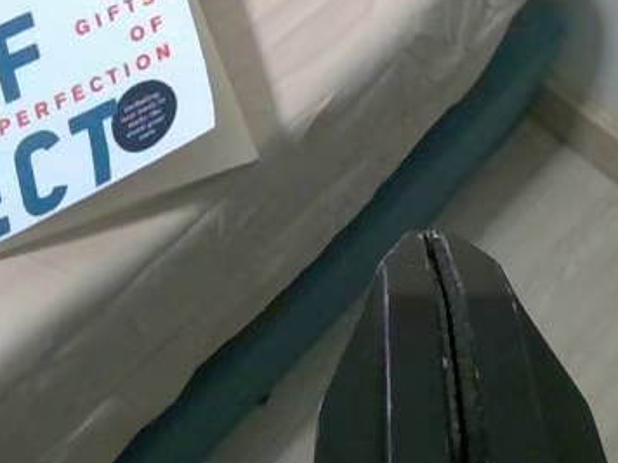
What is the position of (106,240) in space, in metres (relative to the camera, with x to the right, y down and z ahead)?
(-0.093, 0.003, 0.340)

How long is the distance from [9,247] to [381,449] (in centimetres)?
29.7

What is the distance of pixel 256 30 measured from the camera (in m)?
0.383

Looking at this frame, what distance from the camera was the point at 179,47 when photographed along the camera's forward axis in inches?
12.13

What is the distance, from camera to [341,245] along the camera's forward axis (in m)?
0.541

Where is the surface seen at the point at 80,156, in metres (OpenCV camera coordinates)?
(-0.098, -0.033, 0.313)

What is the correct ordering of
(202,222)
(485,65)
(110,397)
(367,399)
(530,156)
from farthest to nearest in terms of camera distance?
(530,156)
(485,65)
(110,397)
(202,222)
(367,399)

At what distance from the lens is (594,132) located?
0.731m

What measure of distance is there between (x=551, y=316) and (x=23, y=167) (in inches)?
21.94

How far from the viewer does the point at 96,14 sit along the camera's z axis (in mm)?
324

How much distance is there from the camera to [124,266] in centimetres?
34.3

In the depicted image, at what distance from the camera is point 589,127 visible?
2.400ft

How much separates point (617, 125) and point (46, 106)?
58.7cm

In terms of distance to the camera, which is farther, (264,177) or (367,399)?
(264,177)

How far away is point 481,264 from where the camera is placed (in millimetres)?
91

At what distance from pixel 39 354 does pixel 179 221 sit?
8.6 centimetres

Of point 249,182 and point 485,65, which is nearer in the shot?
point 249,182
